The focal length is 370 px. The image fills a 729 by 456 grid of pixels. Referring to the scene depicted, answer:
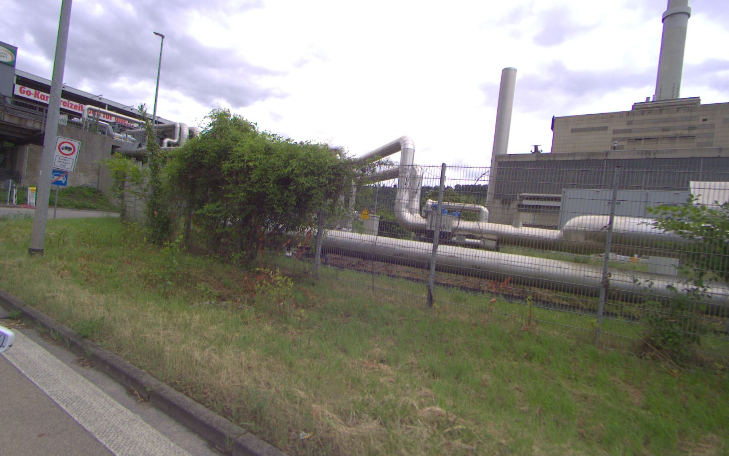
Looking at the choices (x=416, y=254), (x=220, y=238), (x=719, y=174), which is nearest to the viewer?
(x=719, y=174)

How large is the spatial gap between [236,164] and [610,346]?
767cm

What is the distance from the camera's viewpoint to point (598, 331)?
5.28 meters

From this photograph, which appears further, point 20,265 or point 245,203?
point 245,203

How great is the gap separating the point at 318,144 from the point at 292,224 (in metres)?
1.67

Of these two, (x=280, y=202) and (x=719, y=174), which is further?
(x=280, y=202)

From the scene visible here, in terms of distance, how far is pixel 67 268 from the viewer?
6.30m

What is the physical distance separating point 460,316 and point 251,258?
510 centimetres

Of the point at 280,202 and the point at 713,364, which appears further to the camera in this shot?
the point at 280,202

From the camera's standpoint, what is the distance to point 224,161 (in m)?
9.56

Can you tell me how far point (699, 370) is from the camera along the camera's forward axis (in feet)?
15.5

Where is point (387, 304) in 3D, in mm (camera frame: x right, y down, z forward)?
(371, 1111, 6548)

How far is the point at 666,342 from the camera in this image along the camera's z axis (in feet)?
16.3

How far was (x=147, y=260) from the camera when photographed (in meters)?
7.54

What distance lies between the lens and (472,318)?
6.09 meters

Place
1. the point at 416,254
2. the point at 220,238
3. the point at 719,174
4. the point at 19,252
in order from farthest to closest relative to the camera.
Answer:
1. the point at 416,254
2. the point at 220,238
3. the point at 19,252
4. the point at 719,174

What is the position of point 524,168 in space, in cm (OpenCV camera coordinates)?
(243, -102, 575)

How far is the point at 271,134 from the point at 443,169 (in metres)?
4.51

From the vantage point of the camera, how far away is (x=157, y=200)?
37.7ft

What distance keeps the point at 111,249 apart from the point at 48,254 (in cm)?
180

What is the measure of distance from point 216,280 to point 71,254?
3.03 meters

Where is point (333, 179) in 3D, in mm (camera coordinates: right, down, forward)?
(-651, -1106, 7372)

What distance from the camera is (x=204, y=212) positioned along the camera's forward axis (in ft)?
30.1
